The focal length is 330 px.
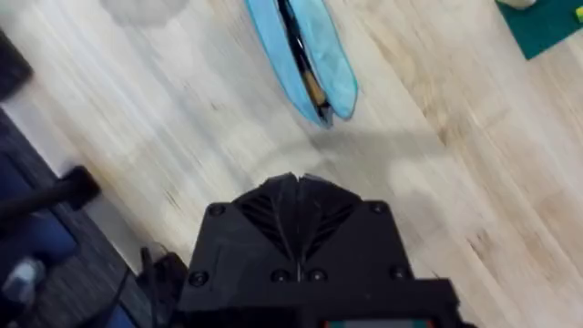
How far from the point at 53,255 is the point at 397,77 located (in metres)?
1.650

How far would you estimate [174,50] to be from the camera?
1.403 feet

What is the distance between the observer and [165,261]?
0.460m

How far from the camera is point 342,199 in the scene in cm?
16.7

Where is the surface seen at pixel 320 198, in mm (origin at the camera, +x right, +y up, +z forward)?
(13, -20, 170)

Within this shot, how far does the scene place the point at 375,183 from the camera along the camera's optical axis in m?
0.436

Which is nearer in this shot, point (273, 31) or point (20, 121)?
point (273, 31)

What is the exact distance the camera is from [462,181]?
42.8 centimetres

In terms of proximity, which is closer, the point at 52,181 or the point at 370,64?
the point at 370,64

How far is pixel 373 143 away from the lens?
42.9 cm

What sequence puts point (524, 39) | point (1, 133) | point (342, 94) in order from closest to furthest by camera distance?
point (342, 94) < point (524, 39) < point (1, 133)

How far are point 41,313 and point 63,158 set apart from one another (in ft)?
5.082

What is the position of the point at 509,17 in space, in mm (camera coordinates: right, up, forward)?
(255, 169, 396)

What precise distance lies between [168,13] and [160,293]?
373 mm

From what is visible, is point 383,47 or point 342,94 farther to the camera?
point 383,47

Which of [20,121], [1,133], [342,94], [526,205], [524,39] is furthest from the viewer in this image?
[1,133]

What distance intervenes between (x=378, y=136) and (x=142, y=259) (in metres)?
0.358

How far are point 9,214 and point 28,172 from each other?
4.484 ft

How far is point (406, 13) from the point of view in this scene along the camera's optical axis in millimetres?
404

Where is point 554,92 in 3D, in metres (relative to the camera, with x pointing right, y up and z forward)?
(0.316, 0.082, 0.406)

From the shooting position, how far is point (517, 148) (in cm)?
41.8

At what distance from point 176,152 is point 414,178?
317 millimetres

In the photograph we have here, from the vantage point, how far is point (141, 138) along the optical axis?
0.448m
